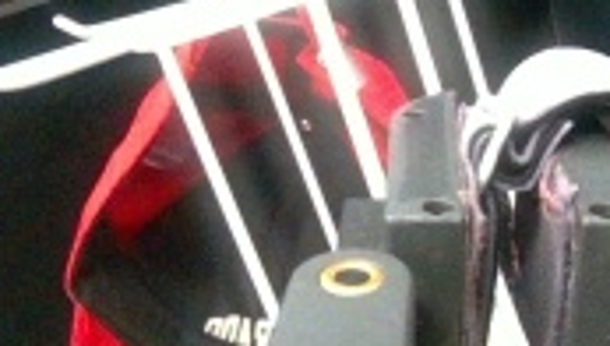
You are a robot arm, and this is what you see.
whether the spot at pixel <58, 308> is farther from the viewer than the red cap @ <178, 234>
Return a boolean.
True
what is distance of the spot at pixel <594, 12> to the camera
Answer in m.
1.507 m.
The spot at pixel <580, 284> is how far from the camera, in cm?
7.8 cm.
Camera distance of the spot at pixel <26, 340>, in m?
1.280 m.
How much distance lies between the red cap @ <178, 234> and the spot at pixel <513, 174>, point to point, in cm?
34.5 cm.
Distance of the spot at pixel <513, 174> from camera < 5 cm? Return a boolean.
False
